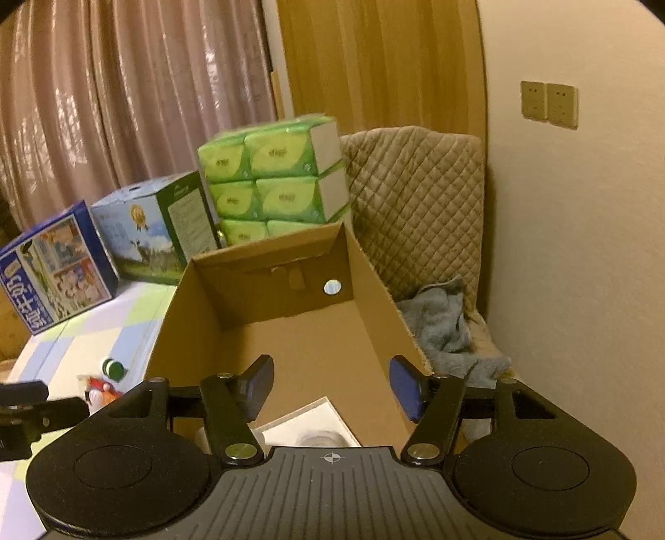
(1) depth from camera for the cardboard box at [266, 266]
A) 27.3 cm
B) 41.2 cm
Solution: B) 41.2 cm
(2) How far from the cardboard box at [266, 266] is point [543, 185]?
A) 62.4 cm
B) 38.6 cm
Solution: A) 62.4 cm
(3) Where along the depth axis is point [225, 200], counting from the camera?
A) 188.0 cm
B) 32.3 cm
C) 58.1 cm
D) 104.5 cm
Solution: C) 58.1 cm
